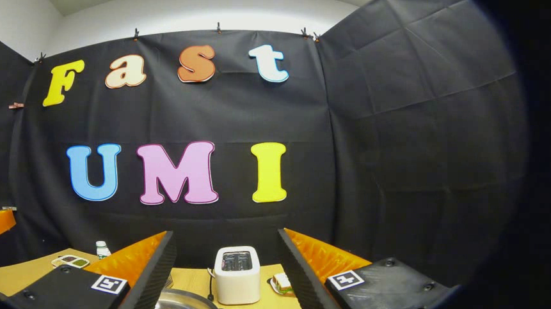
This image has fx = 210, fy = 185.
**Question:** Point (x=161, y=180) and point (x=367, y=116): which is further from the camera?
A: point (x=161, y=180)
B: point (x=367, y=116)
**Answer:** B

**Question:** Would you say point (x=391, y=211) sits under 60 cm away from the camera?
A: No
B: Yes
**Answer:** A

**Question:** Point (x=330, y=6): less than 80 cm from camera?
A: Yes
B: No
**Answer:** B

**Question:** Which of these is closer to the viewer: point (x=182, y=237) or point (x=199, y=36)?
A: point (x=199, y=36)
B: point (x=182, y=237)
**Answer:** B

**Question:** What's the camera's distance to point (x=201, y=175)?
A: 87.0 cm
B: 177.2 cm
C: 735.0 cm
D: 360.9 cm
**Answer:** A

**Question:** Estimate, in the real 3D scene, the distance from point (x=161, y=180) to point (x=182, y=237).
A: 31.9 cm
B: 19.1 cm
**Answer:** A

